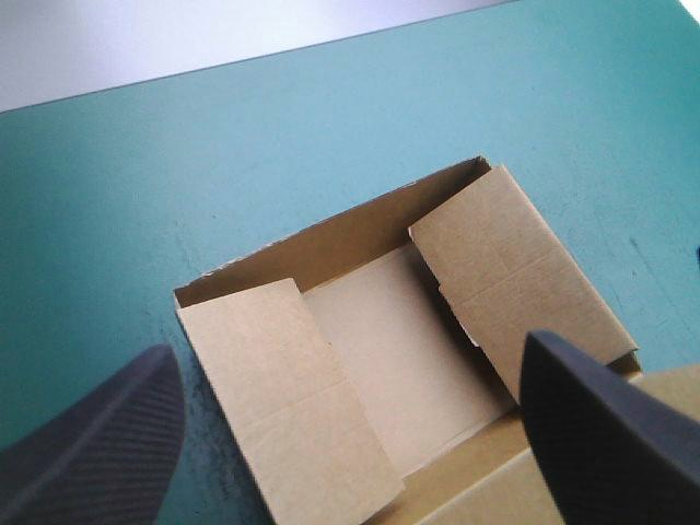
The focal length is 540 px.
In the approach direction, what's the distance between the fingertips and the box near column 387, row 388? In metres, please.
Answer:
0.294 m.
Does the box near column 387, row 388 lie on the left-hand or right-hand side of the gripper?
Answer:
Right.
